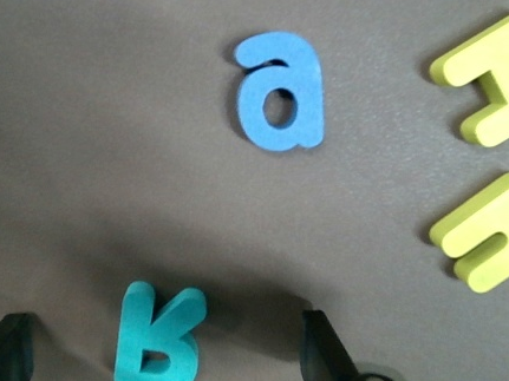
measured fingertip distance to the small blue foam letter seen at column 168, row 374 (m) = 0.025
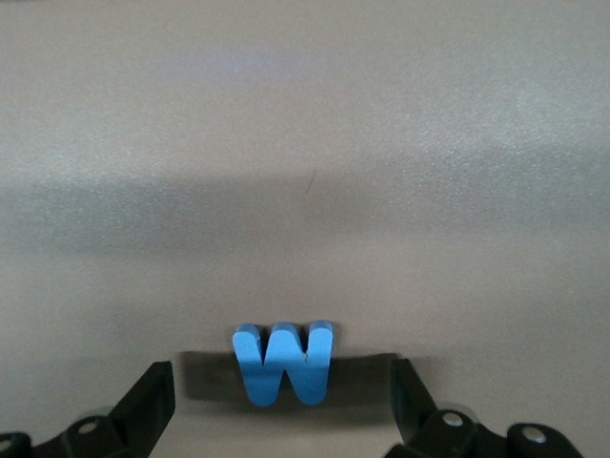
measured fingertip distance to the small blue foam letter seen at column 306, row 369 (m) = 0.025
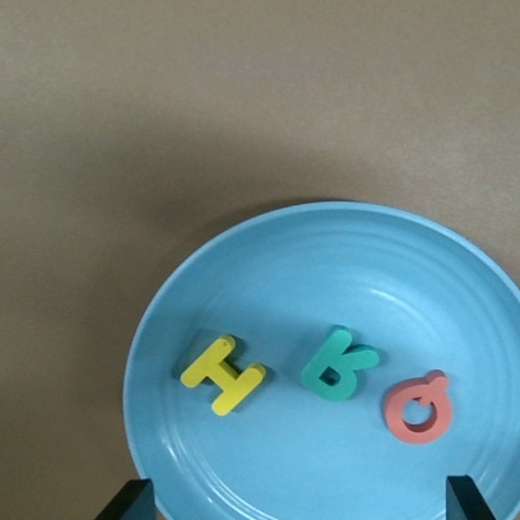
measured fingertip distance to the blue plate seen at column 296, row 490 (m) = 0.100
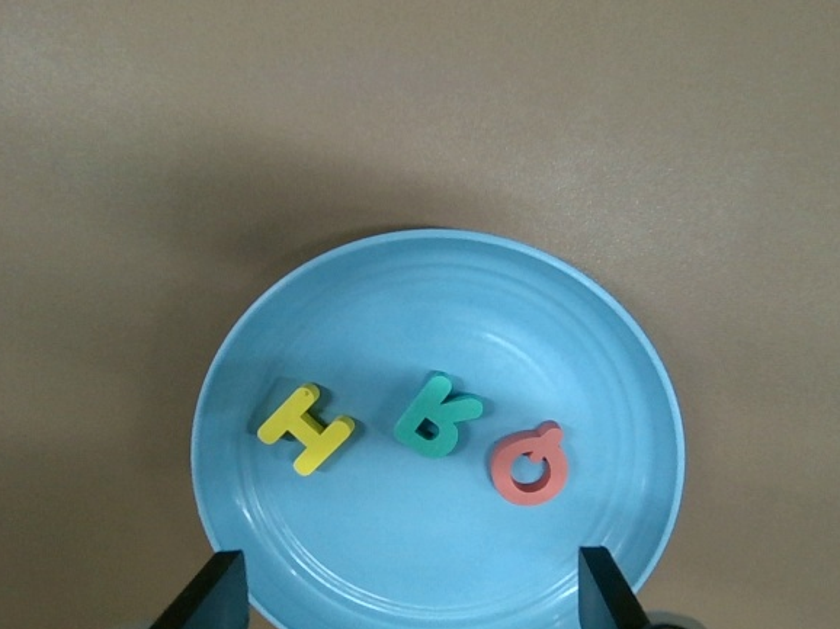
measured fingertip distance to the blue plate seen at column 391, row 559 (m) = 0.100
